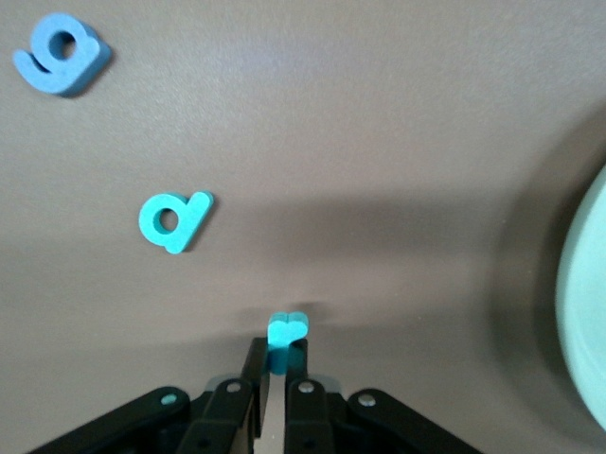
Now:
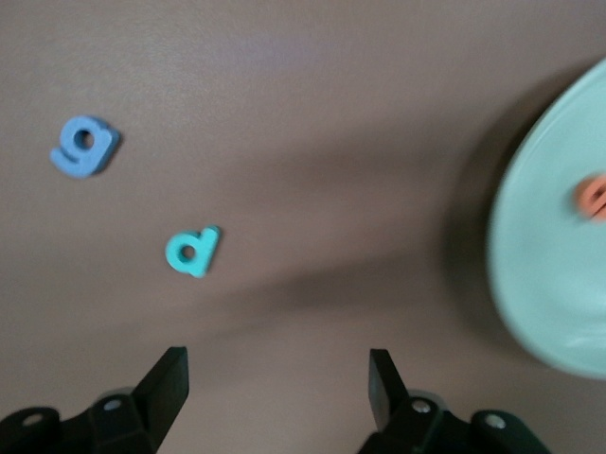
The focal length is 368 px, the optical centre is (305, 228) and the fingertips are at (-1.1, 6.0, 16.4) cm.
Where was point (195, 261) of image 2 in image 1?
[176, 233]
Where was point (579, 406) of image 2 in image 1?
out of view
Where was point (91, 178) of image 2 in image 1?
[62, 98]
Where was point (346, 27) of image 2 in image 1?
out of view
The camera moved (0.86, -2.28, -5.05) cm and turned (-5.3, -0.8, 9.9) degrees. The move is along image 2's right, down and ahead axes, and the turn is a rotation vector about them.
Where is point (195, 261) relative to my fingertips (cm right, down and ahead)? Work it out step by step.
Match in image 1: (176, 233)
Lens distortion: small
With the camera's turn undone = (176, 233) rotated by (5.3, 0.8, -9.9) degrees = (182, 221)
Disparity in y = 221 − 261 = -40 px
Pixels from centre = 221 − 228 = -7 px
Depth = (focal length × move down − pixels from centre × move ahead) / disparity = (368 × (-2.28) − (-7) × (-5.05)) / (-40) = (-839.04 − 35.35) / (-40) = -874.39 / (-40) = 21.9 cm
Right of the camera = (x − centre x) × depth / focal length = (195 − 305) × 21.9 / 368 = -6.5 cm
Down from the camera = (y − centre y) × depth / focal length = (261 − 228) × 21.9 / 368 = 2.0 cm
Offset = (right, down, depth) − fingertips = (-6.5, 2.0, 21.9) − (-1.1, 6.0, 16.4) = (-5.4, -4.0, 5.5) cm
Would closing now pinch that exact spot? no
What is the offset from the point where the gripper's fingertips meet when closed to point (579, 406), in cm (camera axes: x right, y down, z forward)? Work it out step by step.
Match in image 1: out of view, so can't triangulate
Depth by eye ≈ 26.4 cm
Right of the camera ≈ 19.9 cm
Down from the camera ≈ 12.9 cm
Offset = (right, down, depth) − fingertips = (19.9, 12.9, 26.4) − (-1.1, 6.0, 16.4) = (21.0, 6.9, 10.0) cm
Would closing now pinch that exact spot? no
